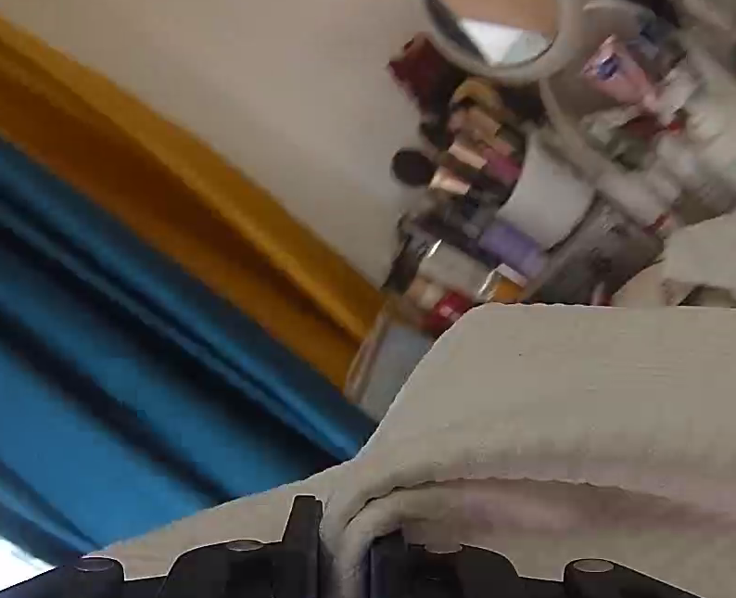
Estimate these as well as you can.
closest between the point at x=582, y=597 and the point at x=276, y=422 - The point at x=582, y=597
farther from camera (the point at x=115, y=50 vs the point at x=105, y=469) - The point at x=115, y=50
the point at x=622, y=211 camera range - 791mm
